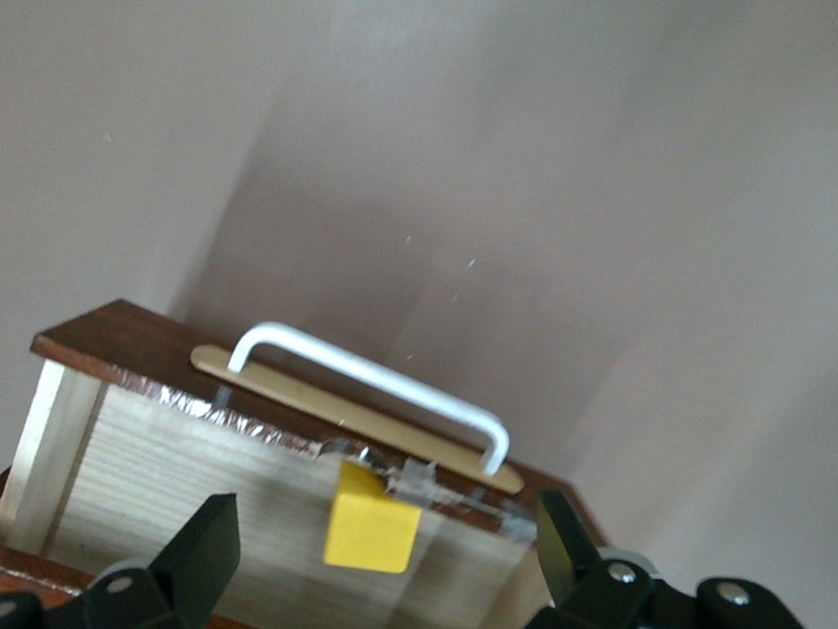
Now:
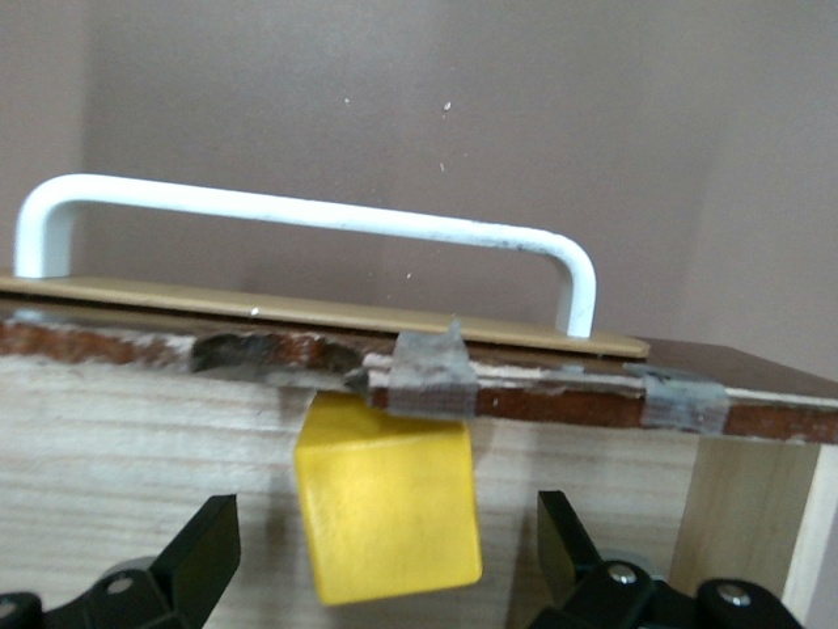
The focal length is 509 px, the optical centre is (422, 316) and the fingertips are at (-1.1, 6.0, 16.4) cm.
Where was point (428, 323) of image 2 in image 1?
[420, 449]
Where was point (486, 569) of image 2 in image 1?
[406, 566]
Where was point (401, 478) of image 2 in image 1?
[383, 519]
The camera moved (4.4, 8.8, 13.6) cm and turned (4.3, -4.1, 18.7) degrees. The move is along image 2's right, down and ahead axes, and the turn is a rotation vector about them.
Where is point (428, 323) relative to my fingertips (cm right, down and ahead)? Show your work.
In image 1: (420, 449)
Lens distortion: small
Without the rotation = (420, 449) rotated by (-4.3, 4.1, -18.7) degrees = (507, 478)
Shift in y = 478 − 323 = 155 px
Pixels from centre = 478 − 316 = 162 px
Depth = (focal length × move down − pixels from centre × move ahead) / shift = (509 × 8.8 − 162 × 13.6) / 155 = (4479.2 − 2203.2) / 155 = 2276 / 155 = 14.7 cm
Right of the camera = (x − centre x) × depth / focal length = (428 − 422) × 14.7 / 509 = 0.2 cm
Down from the camera = (y − centre y) × depth / focal length = (323 − 316) × 14.7 / 509 = 0.2 cm
From the fingertips = (right, down, depth) − fingertips = (0.2, 0.2, 14.7) − (-1.1, 6.0, 16.4) = (1.3, -5.8, -1.7) cm
Between the fingers? no
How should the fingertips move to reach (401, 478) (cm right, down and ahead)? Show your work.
In image 1: (383, 519)
Lens distortion: small
Without the rotation = (383, 519) rotated by (-4.3, 4.1, -18.7) degrees = (494, 560)
Shift in x = 494 − 401 = 93 px
Pixels from centre = 494 − 422 = 72 px
Depth = (focal length × move right − pixels from centre × move ahead) / shift = (509 × 4.4 − 72 × 13.6) / 93 = (2239.6 − 979.2) / 93 = 1260.4 / 93 = 13.6 cm
Right of the camera = (x − centre x) × depth / focal length = (401 − 422) × 13.6 / 509 = -0.6 cm
Down from the camera = (y − centre y) × depth / focal length = (478 − 316) × 13.6 / 509 = 4.3 cm
From the fingertips = (right, down, depth) − fingertips = (-0.6, 4.3, 13.6) − (-1.1, 6.0, 16.4) = (0.5, -1.7, -2.8) cm
Between the fingers? no
